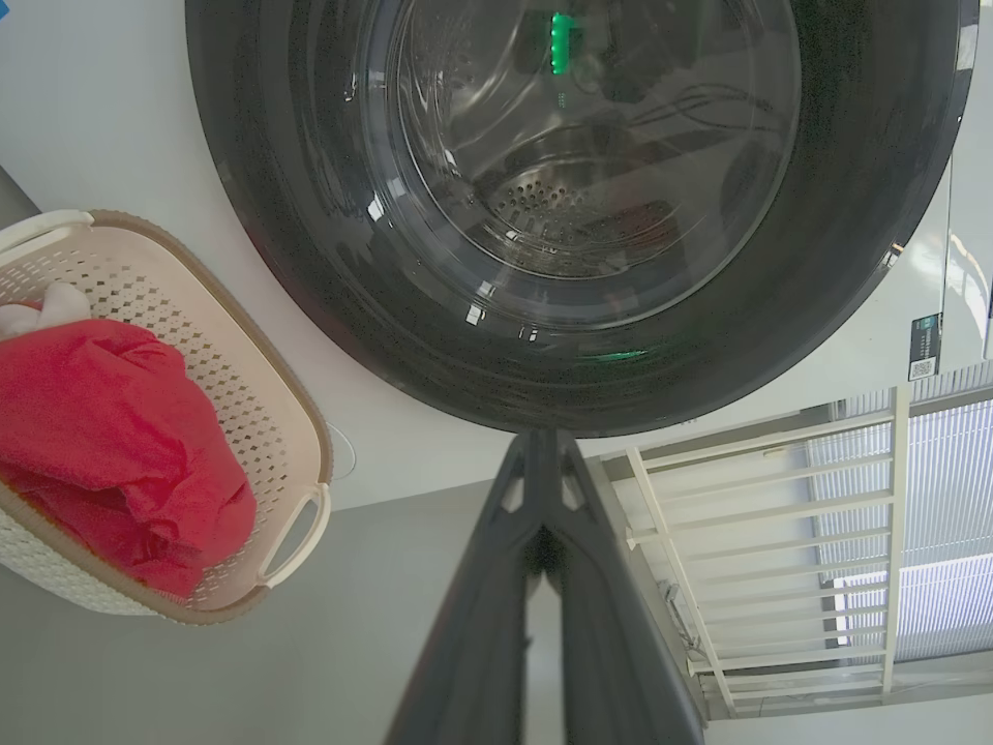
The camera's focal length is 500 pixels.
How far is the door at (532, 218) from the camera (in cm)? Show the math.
Real size ≈ 47.6 cm
Edges: (239, 218), (919, 218)
Apparent size = 919 - 239 = 680 px
Depth = focal length × real size / apparent size = 500 × 47.6 / 680 = 35.0 cm
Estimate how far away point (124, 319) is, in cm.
43.2
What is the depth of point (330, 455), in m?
0.504
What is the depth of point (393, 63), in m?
0.356
